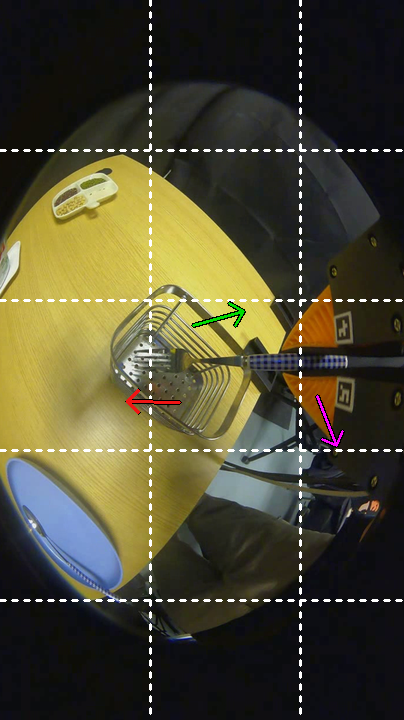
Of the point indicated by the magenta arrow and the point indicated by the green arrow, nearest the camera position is the point indicated by the magenta arrow.
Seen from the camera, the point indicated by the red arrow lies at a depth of 0.191 m.
